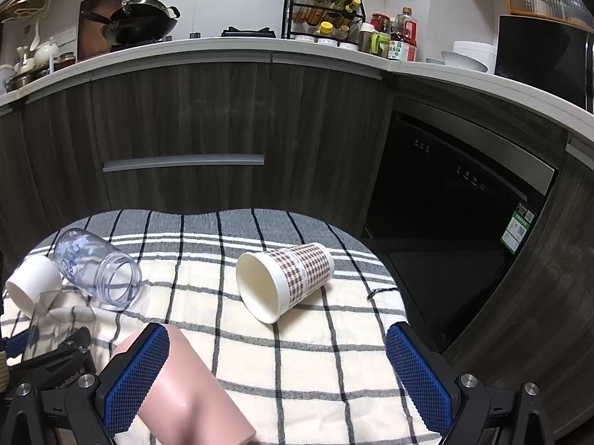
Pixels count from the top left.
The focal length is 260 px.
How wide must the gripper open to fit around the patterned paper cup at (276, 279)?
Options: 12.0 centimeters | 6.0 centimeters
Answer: 6.0 centimeters
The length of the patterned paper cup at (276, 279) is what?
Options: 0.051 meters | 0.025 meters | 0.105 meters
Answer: 0.105 meters
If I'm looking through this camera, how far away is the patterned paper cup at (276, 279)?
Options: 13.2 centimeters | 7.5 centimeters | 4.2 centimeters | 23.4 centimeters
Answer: 23.4 centimeters
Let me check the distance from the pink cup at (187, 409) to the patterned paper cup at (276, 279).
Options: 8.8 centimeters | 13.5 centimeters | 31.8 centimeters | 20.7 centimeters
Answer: 13.5 centimeters
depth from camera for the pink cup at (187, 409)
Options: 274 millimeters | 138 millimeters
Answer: 138 millimeters
